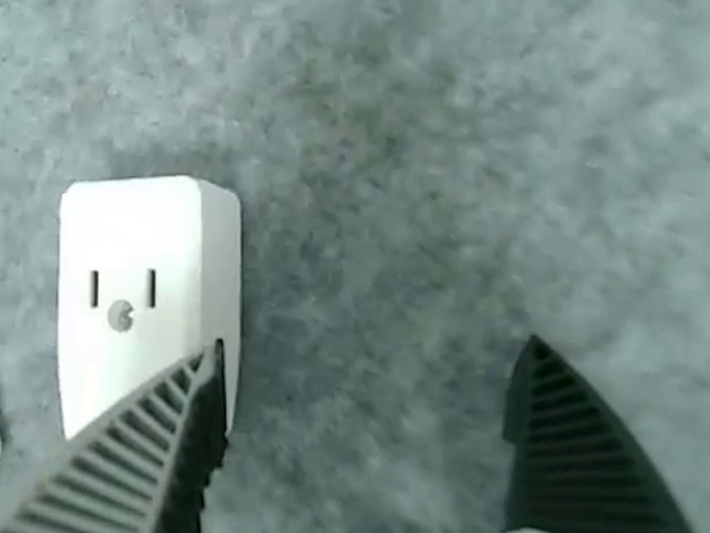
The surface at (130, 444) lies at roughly 93 millimeters from the camera.
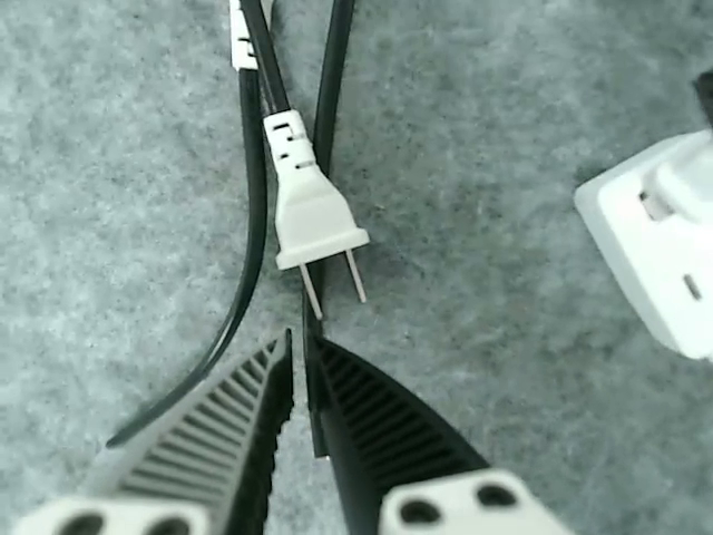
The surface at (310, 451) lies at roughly 128 millimeters from the camera.
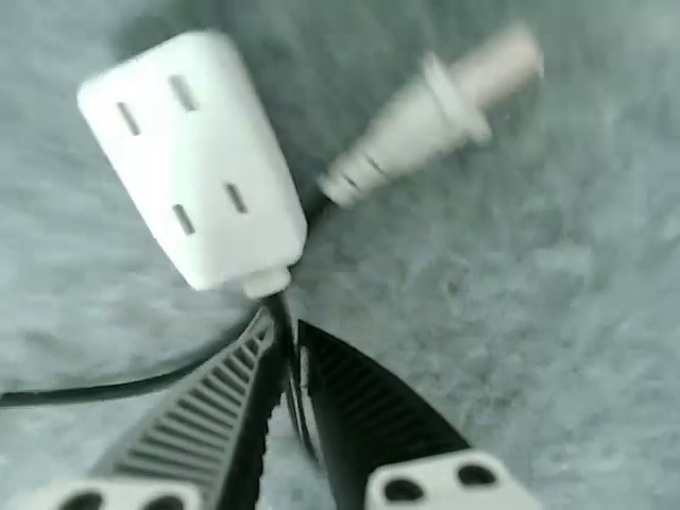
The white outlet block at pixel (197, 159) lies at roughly 91 millimeters from the camera.
